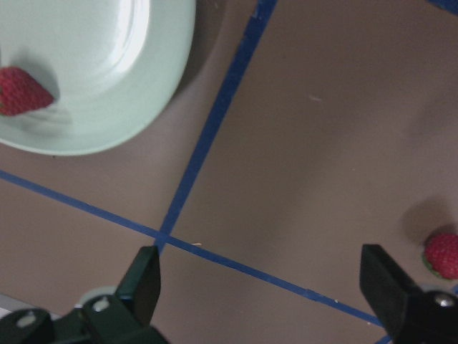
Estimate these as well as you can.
Input: If someone blew on the strawberry near (23, 94) from the side facing the middle of the photo, which way would it drift in the image, right or left? Answer in JSON.
Output: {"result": "left"}
Input: If x were measured leftward from the right edge, which of the strawberry near (23, 94) and the image centre would have the higher x, the centre or the object? Answer in JSON.
Output: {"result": "the object"}
